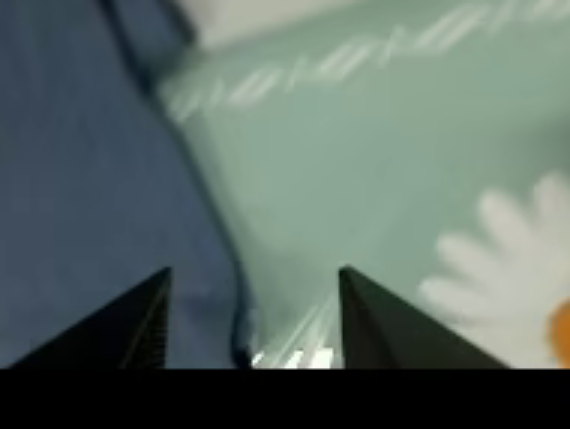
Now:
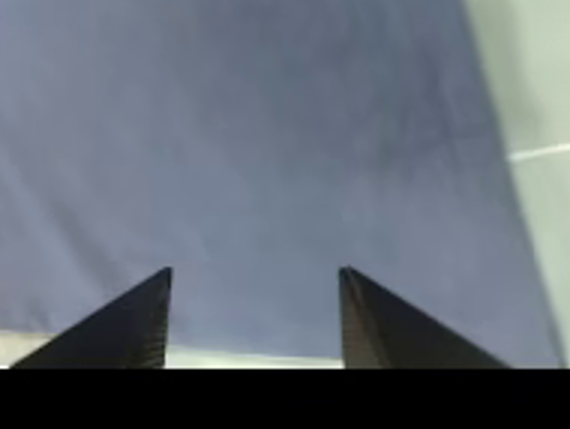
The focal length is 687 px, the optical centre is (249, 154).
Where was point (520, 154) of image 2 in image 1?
hidden
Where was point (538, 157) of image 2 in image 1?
hidden
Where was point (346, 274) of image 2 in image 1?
on the gripper
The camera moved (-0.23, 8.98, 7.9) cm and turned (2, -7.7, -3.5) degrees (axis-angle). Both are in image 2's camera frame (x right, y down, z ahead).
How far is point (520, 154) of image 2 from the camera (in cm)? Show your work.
Same point in image 1: hidden, so can't triangulate
Estimated depth ≈ 19.0 cm
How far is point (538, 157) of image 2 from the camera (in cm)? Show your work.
Same point in image 1: hidden, so can't triangulate
Estimated depth ≈ 18.7 cm
